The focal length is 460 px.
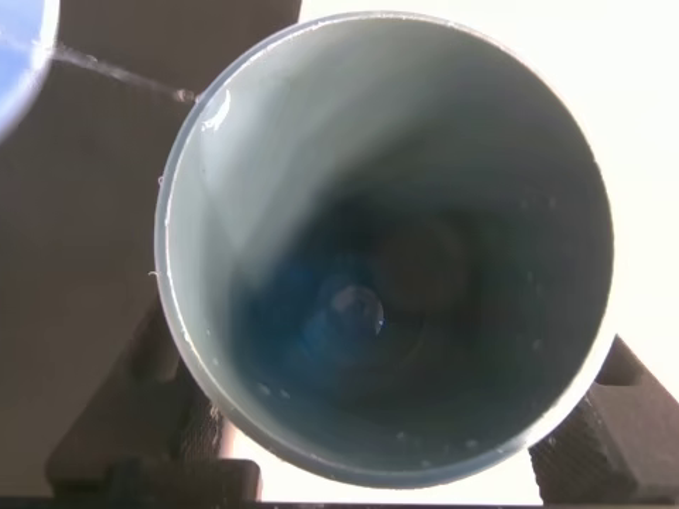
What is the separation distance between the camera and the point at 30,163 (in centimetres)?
20.5

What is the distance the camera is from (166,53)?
250mm

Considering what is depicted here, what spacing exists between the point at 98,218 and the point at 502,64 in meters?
0.24

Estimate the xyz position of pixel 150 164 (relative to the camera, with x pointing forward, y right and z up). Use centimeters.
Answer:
(27.3, -11.3, 5.4)

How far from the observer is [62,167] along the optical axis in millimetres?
222

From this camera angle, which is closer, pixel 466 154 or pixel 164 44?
pixel 466 154

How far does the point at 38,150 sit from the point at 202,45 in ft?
0.38

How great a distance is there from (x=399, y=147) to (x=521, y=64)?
37 mm

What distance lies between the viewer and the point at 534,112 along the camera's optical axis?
0.262ft

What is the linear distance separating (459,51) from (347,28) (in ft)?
0.06

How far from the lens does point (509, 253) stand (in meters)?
0.10

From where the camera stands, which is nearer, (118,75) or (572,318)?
(572,318)

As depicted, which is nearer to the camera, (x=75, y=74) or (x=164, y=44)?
(x=75, y=74)

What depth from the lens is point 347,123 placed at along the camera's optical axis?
100 mm

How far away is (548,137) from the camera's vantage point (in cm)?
8.1

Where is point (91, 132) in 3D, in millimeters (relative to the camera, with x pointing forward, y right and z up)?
(227, -124, 61)

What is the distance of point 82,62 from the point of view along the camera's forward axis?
0.21 metres
